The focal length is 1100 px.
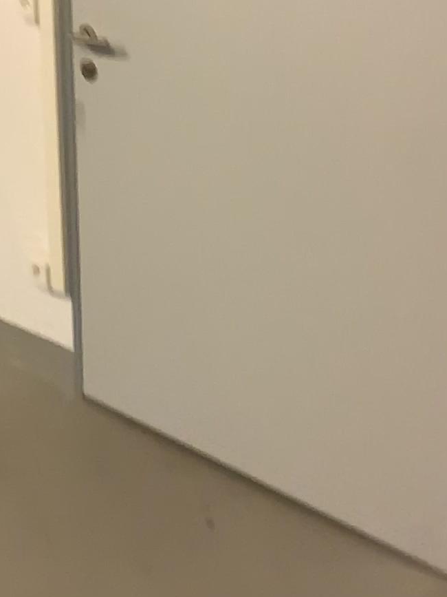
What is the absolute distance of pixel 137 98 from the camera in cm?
257

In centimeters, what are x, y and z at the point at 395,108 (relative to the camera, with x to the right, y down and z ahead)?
(33, -37, 212)

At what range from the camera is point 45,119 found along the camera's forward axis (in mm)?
2830

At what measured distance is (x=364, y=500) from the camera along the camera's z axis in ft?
8.15

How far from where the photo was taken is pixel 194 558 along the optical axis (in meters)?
2.45

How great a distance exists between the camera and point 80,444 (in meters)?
2.85

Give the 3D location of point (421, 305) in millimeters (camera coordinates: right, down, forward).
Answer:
(390, 10, 2226)

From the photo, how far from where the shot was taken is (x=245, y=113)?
7.77 feet

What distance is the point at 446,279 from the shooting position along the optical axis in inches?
85.2

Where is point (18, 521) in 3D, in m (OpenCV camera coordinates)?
(-0.47, 0.50, 2.55)

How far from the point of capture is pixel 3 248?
3126 millimetres

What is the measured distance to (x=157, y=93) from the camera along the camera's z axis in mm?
2522
